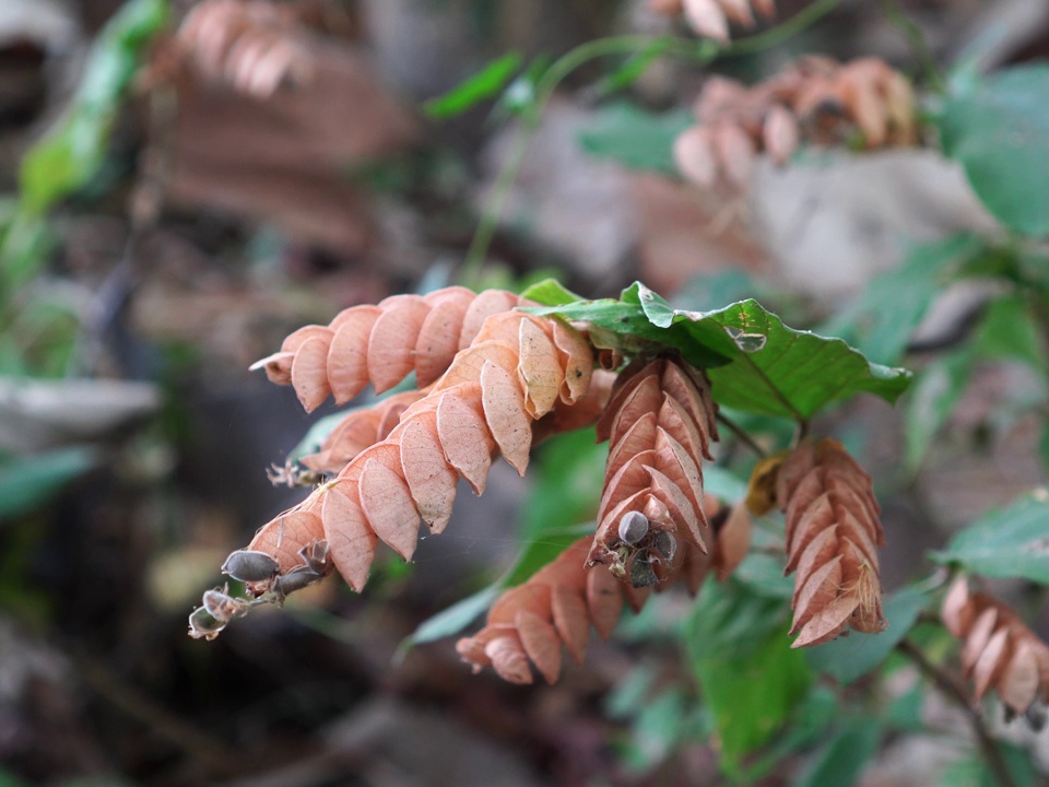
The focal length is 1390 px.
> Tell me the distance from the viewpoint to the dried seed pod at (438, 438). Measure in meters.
Close to 0.262m.
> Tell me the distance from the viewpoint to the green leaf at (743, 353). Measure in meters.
Close to 0.302m.
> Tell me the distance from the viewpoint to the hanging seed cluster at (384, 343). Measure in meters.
Close to 0.294m.
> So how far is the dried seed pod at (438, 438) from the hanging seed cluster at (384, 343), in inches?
Best guess: 1.6in.
